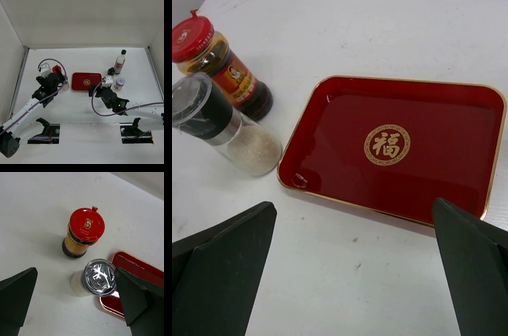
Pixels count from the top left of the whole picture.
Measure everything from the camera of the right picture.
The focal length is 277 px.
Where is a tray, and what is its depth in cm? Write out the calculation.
Pixel: (403, 147)
Edges: (297, 123), (496, 163)
Size in pixels = √((496 − 297)² + (163 − 123)²) = 203 px
Actual size ≈ 23.8 cm
Distance from the camera = focal length × actual size ÷ size in pixels = 277 × 23.8 ÷ 203 = 32.5 cm
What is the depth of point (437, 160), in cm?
30.0
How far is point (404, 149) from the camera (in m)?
0.317
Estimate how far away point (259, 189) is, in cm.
35.8
